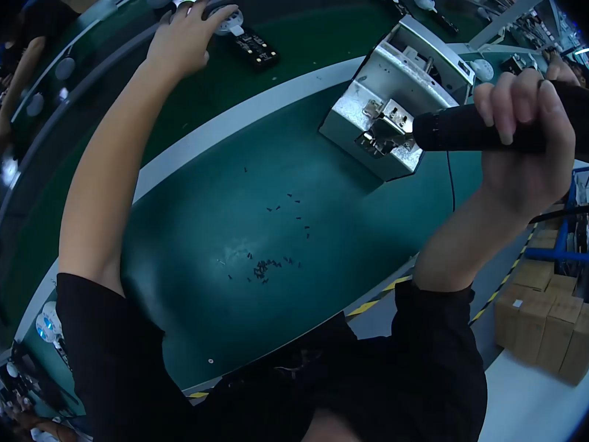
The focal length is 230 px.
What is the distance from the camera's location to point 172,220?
28.5 cm

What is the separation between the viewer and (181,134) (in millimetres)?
293

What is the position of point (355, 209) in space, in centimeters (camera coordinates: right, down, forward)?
(8.5, -1.6, 31.1)

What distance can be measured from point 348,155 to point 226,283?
0.25 m

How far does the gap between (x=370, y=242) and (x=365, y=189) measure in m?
0.08

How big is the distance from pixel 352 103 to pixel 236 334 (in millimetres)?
343

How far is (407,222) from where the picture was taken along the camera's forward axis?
316 mm

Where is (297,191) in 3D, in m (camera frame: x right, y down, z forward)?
(0.004, -0.040, 0.304)

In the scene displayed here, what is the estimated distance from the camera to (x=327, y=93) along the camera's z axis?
308mm

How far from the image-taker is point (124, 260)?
266mm

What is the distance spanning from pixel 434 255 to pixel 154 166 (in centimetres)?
39.4

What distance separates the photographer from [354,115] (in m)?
0.23

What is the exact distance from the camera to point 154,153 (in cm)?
27.8

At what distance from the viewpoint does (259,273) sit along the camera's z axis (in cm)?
29.8

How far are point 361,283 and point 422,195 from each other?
0.17 meters

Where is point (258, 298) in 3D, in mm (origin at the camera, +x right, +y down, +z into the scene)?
(-50, 107, 298)

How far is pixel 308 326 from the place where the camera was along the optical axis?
0.30 m
